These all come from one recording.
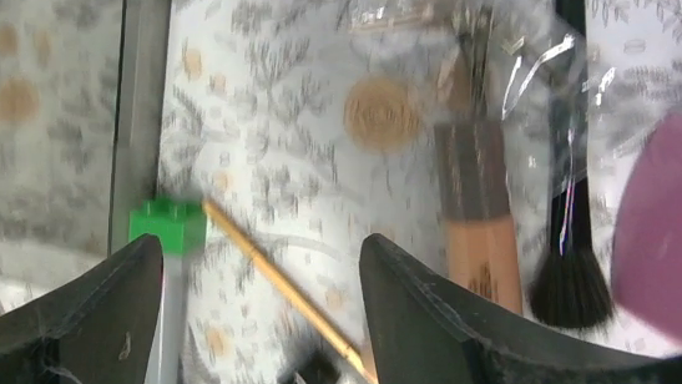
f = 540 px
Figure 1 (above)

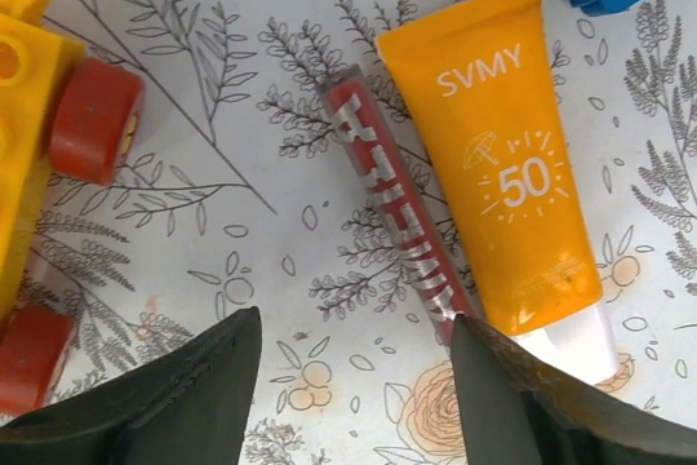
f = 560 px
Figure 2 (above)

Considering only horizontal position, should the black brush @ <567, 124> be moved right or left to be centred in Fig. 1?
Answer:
left
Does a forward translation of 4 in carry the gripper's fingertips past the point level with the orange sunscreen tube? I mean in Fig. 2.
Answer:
Yep.
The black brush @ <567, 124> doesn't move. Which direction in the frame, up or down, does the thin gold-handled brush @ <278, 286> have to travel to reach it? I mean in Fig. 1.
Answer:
up
